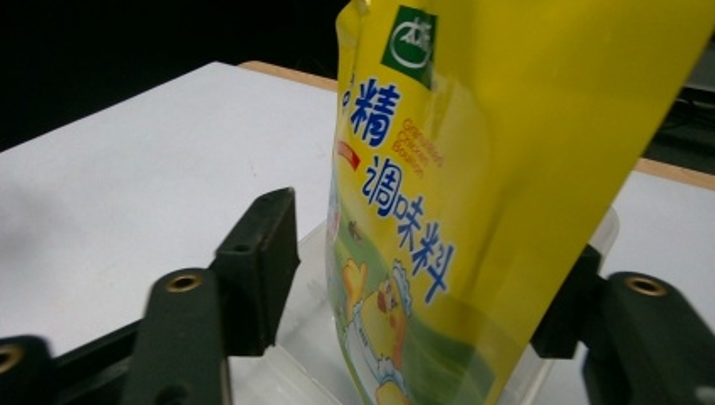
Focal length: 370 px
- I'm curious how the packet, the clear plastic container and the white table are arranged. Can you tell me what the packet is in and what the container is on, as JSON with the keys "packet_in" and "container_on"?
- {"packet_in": "clear plastic container", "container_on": "white table"}
- Quick one: depth of the pouch at (473,210)? No need to be exact.
- 6 cm
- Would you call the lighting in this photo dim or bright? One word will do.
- Dim
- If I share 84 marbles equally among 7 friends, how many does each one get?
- Each friend gets 12 marbles.
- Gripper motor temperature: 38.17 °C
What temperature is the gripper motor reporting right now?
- The gripper motor is reporting 38.17 °C.
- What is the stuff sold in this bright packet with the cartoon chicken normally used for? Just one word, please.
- Seasoning
- Length of the straight line joining the spot at (494,301) and the pouch at (473,210)? No need to be exact.
- 2 cm
